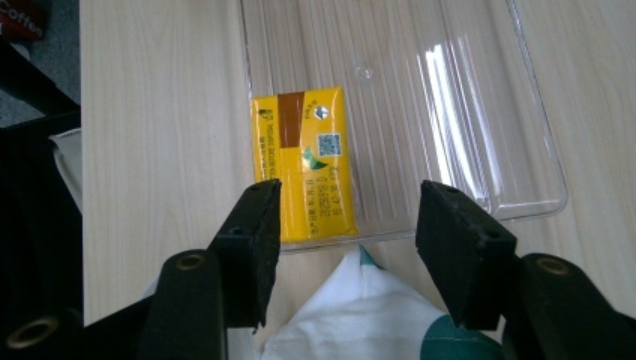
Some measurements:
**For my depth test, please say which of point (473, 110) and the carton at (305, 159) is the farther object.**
point (473, 110)

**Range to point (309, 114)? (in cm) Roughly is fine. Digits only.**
14

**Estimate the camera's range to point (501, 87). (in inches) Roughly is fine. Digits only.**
10

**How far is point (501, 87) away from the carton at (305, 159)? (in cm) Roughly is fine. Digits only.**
20

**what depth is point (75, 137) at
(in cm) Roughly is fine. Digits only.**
37

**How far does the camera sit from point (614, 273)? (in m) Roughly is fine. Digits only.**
0.23

